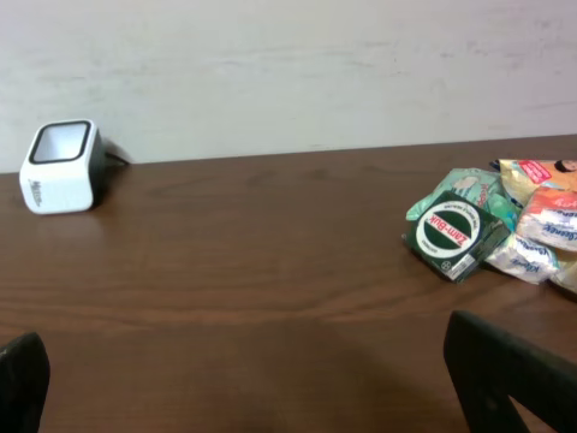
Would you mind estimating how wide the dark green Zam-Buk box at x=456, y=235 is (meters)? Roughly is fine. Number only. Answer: 0.06
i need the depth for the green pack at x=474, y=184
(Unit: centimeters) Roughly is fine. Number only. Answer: 40
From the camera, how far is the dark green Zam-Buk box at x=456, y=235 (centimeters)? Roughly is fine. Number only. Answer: 34
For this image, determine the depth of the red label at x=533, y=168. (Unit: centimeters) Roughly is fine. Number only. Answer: 37
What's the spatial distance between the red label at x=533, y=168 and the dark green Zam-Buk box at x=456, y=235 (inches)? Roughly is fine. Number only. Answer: 5
